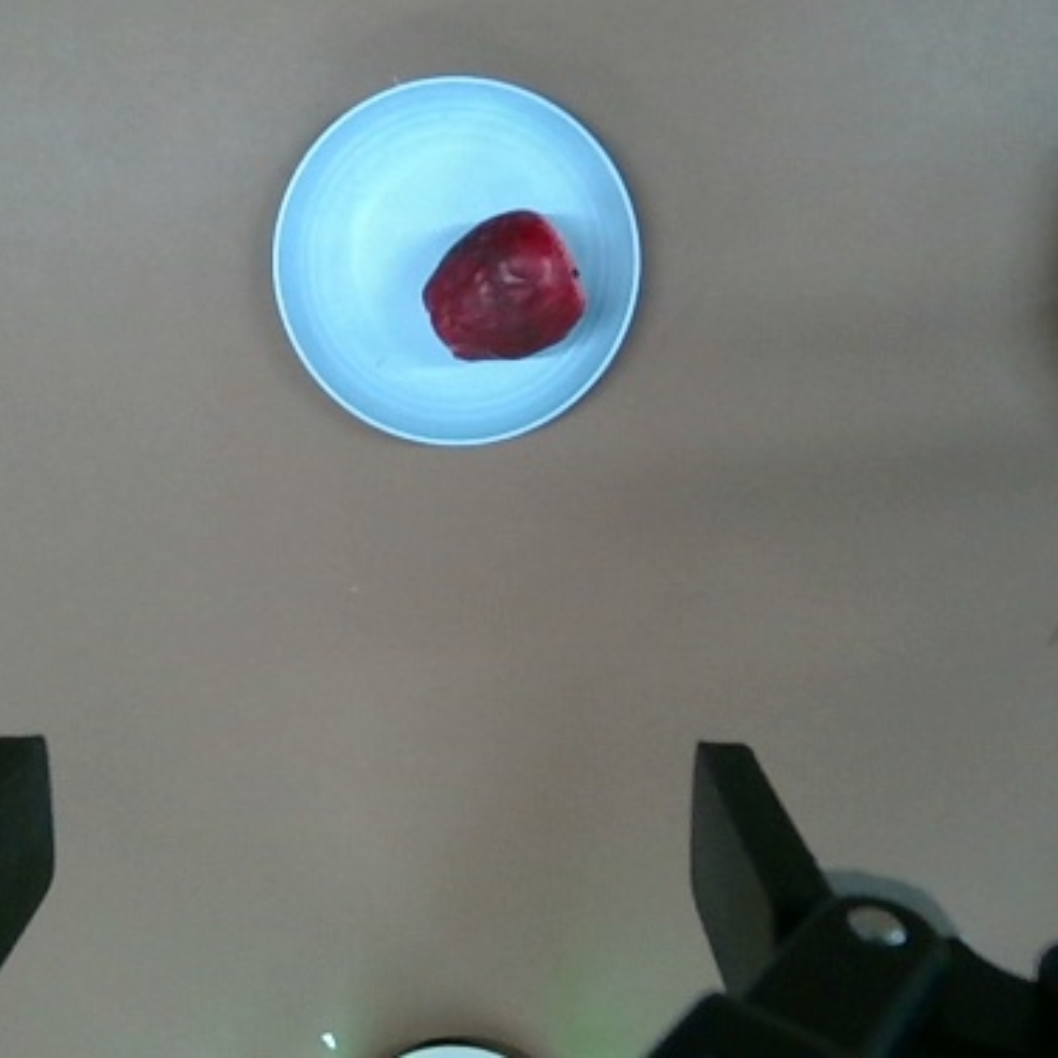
> If the robot must push one through a tight opening, which is the safer choice, the dark red apple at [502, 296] or the light blue round plate at [434, 156]?
the dark red apple
> Which would use up less space in a suitcase: the dark red apple or the light blue round plate at [434, 156]?
the dark red apple
